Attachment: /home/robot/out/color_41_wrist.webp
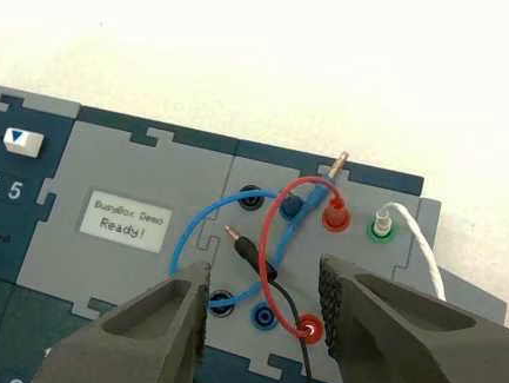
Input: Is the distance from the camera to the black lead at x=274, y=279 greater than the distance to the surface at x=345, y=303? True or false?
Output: true
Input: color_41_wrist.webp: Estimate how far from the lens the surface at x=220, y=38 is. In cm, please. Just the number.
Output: 39.0
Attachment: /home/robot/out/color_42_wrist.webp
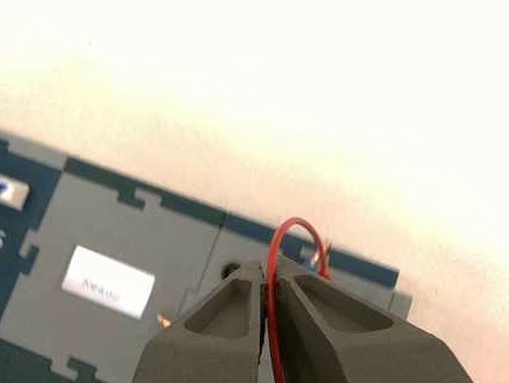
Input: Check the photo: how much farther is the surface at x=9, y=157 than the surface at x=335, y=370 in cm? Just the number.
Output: 21.1
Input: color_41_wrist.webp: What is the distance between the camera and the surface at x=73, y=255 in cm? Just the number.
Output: 27.1
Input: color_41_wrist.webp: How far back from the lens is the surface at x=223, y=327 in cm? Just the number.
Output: 25.0
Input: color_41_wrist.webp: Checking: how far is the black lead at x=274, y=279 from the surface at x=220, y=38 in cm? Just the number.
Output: 21.9
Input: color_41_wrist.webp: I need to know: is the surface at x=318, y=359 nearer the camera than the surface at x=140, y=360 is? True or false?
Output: false
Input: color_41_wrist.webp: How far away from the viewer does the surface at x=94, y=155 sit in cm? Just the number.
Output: 28.4
